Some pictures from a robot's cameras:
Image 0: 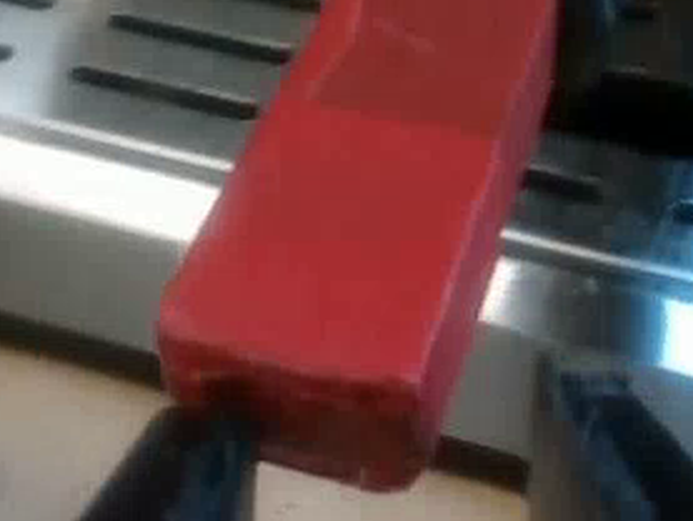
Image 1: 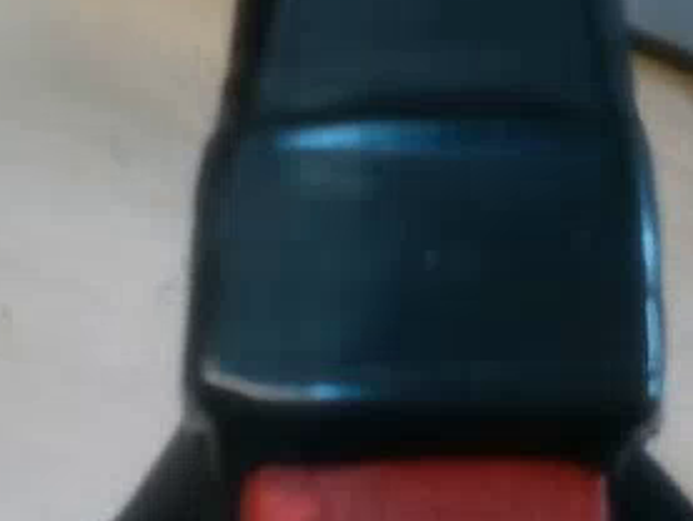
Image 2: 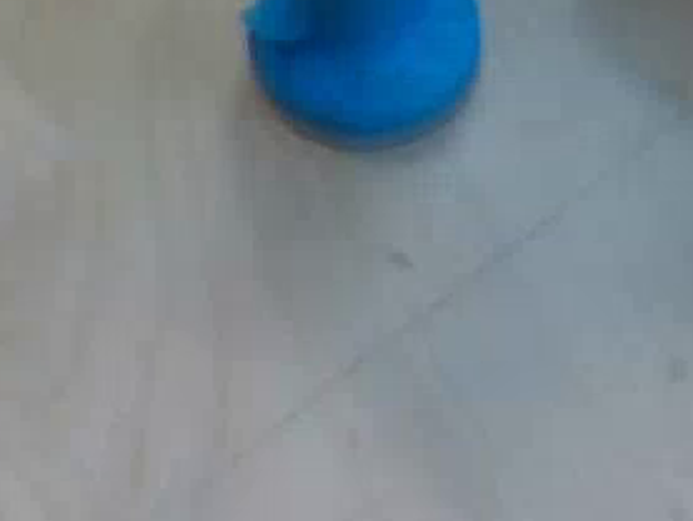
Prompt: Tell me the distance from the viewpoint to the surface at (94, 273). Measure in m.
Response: ~0.318 meters

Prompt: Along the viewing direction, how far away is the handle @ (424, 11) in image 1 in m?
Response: ~0.093 meters

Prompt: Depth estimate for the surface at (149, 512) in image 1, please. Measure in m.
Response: ~0.091 meters

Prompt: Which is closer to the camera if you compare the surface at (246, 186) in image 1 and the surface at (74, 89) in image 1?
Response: the surface at (246, 186) in image 1

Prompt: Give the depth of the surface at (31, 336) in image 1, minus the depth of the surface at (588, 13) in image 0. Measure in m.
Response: 0.131 meters

